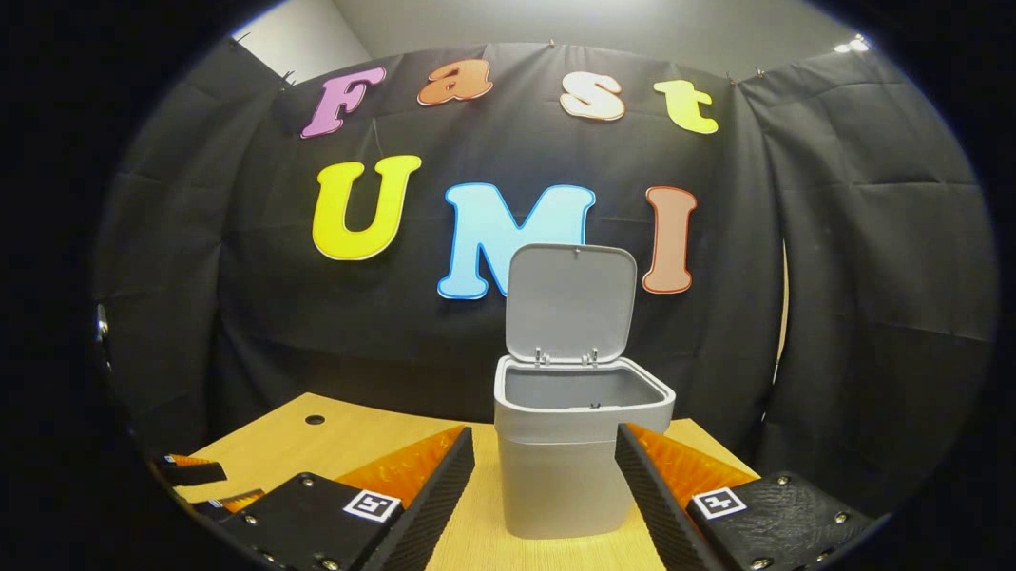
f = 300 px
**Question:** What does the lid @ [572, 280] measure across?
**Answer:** 19.2 centimetres.

